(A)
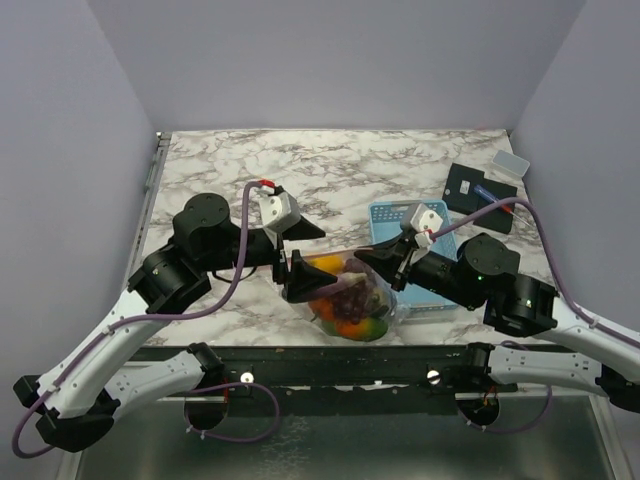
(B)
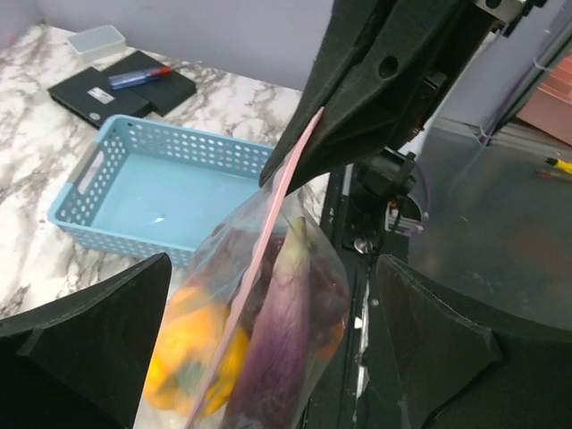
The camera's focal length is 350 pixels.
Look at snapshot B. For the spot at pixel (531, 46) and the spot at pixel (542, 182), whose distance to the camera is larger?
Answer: spot at pixel (542, 182)
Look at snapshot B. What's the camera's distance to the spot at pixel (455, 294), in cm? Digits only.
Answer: 9.9
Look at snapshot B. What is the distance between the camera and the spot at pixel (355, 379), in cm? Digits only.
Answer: 47.5
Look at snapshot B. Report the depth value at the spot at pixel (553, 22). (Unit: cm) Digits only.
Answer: 59.4
